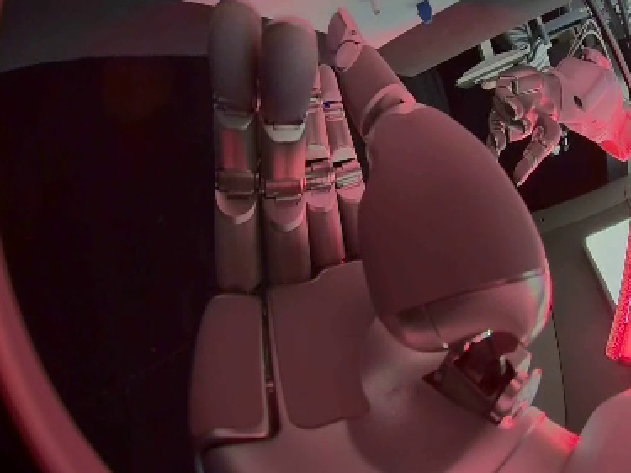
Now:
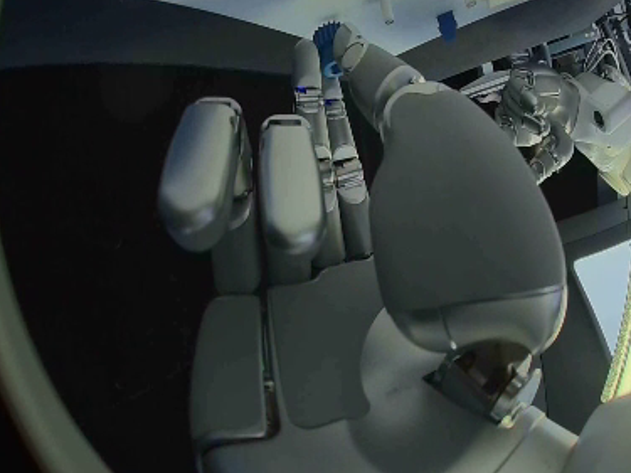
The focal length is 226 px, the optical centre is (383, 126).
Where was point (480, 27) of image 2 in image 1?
[458, 10]
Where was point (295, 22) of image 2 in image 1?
[310, 20]
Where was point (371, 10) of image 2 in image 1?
[364, 6]
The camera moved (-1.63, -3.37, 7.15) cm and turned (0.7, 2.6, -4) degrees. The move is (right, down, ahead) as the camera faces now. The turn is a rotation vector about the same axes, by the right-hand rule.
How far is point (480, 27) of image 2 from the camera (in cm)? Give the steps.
Match in image 1: (458, 10)
Lens distortion: too large to triangulate
Depth by eye: about 30.9 cm
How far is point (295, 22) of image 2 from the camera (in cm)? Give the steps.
Match in image 1: (310, 20)
Lens distortion: too large to triangulate
Depth by eye: about 16.3 cm
